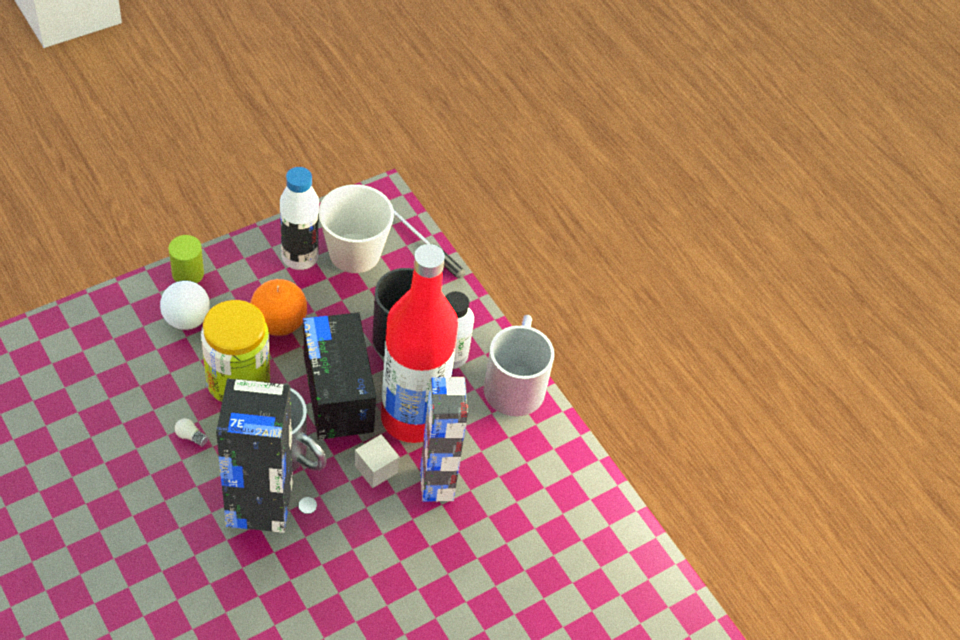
**Question:** I'm wondering how far the mug at (519, 360) is from the bulb at (190, 432). I need it in feet. Answer in a sentence.
**Answer:** It comes to 1.3 ft.

**Question:** Find the distance between the mug at (519, 360) and the camera. I need it in feet. Answer in a sentence.
**Answer:** It's 5.7 ft away.

**Question:** Let me know whether the bottle at (299, 220) is farther from the camera than 3 ft. (yes/no)
**Answer:** yes

